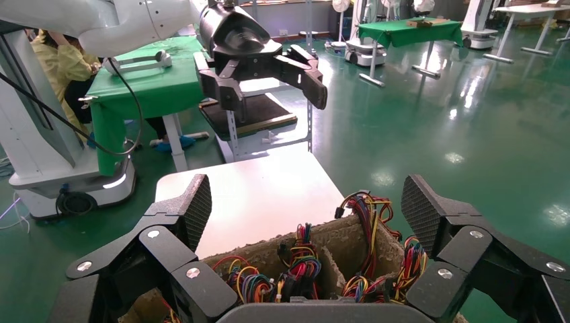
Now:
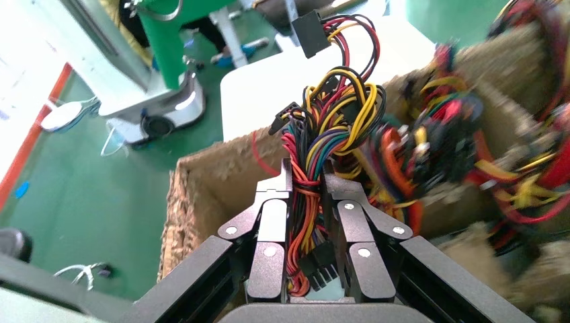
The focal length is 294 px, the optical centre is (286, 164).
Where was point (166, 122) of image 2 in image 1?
[87, 200]
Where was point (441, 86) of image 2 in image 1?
[300, 250]
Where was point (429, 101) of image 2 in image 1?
[293, 258]
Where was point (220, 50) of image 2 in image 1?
[160, 136]
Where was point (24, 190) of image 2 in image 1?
out of view
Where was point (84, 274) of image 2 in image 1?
out of view
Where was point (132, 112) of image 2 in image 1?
[50, 185]
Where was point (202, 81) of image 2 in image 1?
[137, 162]
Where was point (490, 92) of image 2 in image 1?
[328, 255]
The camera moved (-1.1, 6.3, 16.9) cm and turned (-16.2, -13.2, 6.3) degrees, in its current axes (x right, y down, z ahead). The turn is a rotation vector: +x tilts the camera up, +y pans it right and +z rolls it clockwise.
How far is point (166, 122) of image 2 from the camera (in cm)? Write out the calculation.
Same point in image 1: (87, 200)
Lens distortion: small
Corrected for the turn = (87, 200) rotated by (16.2, 13.2, -6.3) degrees = (174, 133)
Disparity in y = 133 − 122 = 11 px
Pixels from centre = 133 − 164 = -31 px
Depth = (focal length × move down − pixels from centre × move ahead) ÷ disparity = (294 × 6.3 − (-31) × 16.9) ÷ 11 = (1852.2 − (-523.9)) ÷ 11 = 2376.1 ÷ 11 = 216.0 cm
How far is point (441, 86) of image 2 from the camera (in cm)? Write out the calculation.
Same point in image 1: (300, 250)
Lens distortion: small
Corrected for the turn = (300, 250) rotated by (16.2, 13.2, -6.3) degrees = (373, 160)
Disparity in y = 160 − 86 = 74 px
Pixels from centre = 160 − 164 = -4 px
Depth = (focal length × move down − pixels from centre × move ahead) ÷ disparity = (294 × 6.3 − (-4) × 16.9) ÷ 74 = (1852.2 − (-67.6)) ÷ 74 = 1919.8 ÷ 74 = 25.9 cm
